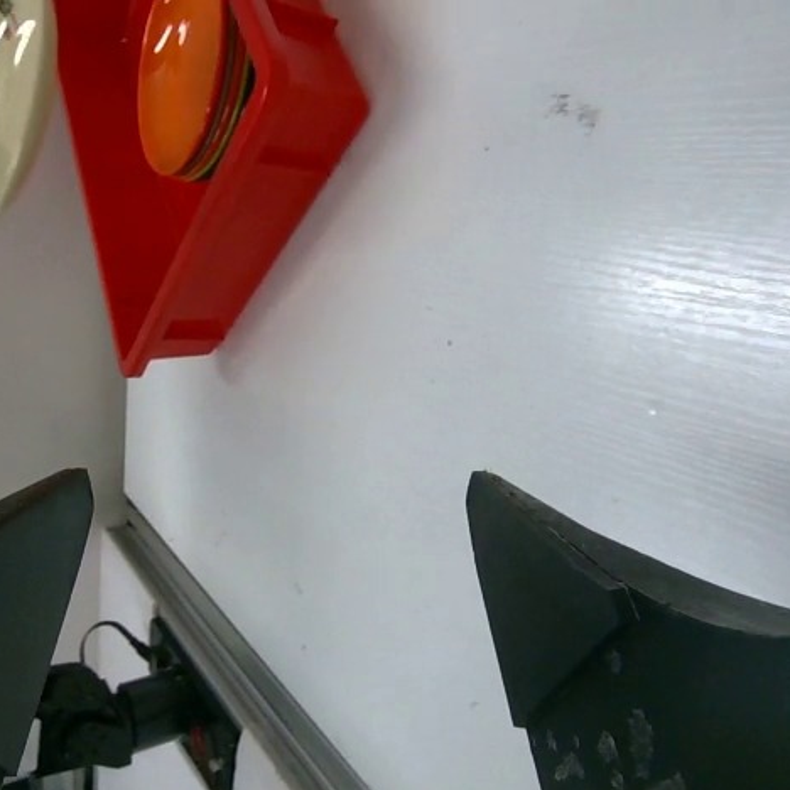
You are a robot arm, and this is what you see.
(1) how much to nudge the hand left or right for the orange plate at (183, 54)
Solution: About 7.9 centimeters to the left, I think.
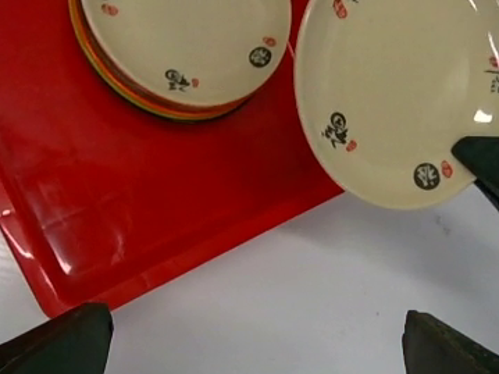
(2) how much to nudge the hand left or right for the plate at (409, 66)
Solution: About 8.1 centimeters to the right, I think.
